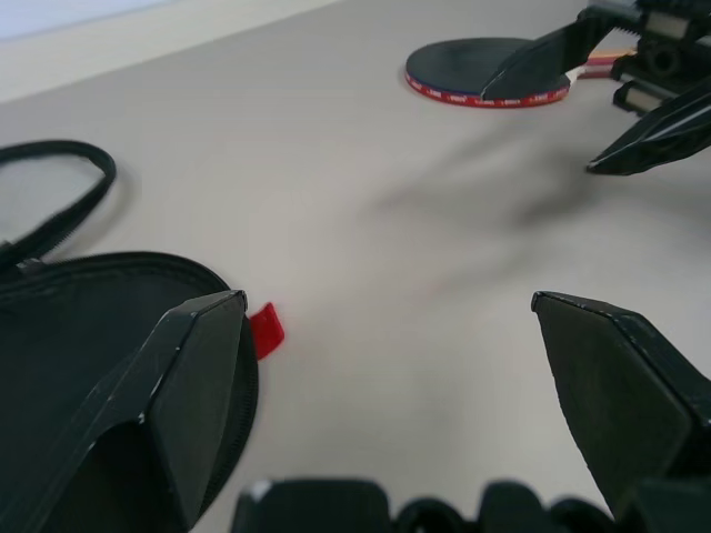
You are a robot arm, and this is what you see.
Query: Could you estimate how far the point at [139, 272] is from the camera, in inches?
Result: 9.4 in.
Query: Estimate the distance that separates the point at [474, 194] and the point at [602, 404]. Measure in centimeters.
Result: 21.8 cm.
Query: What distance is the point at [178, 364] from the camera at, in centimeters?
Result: 6.5 cm.
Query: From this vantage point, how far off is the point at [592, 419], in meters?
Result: 0.079 m.
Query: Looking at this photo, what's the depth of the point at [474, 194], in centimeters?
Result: 27.9 cm.
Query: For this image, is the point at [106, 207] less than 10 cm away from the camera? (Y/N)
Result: N.
